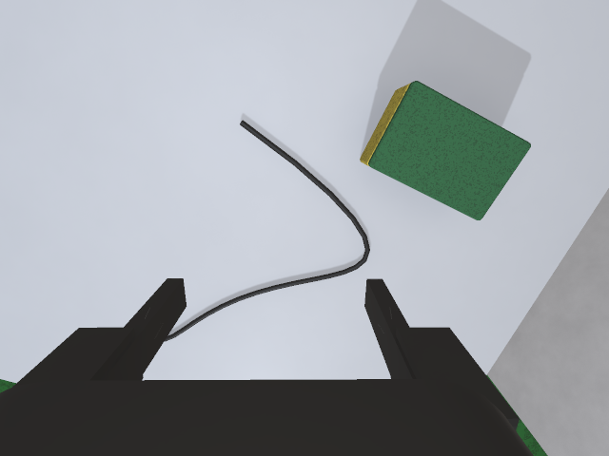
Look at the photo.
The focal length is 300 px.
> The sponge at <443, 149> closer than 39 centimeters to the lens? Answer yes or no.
Yes.
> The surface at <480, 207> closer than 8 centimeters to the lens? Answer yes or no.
No.
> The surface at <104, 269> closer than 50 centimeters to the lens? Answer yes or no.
Yes.
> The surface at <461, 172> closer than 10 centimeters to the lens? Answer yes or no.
No.
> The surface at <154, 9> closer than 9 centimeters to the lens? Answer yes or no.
No.
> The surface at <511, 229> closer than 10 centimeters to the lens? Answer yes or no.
No.
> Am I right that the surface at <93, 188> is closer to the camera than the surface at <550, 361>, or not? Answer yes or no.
Yes.
